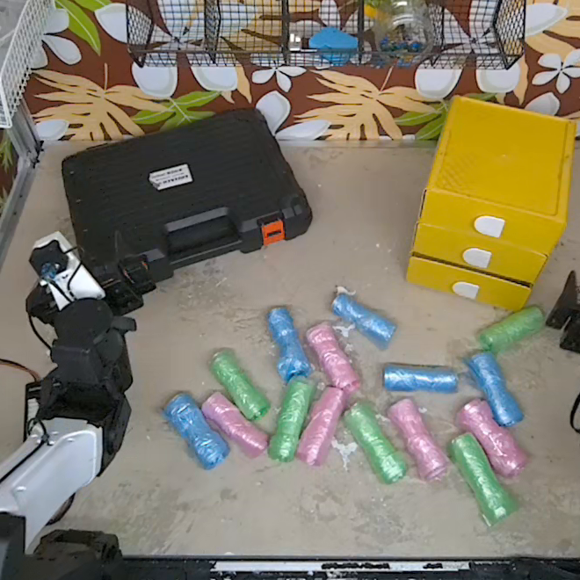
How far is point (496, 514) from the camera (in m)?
0.80
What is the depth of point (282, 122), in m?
1.24
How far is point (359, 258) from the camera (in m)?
1.07
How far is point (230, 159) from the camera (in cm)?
112.2
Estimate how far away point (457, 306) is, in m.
1.00
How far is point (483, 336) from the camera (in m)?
0.96
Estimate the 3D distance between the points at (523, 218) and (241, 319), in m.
0.45
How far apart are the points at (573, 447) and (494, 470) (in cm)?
12.7
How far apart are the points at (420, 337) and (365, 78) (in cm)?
47.0
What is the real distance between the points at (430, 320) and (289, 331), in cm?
22.4
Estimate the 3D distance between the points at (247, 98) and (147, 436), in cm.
61.5
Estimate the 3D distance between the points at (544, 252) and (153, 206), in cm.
60.5
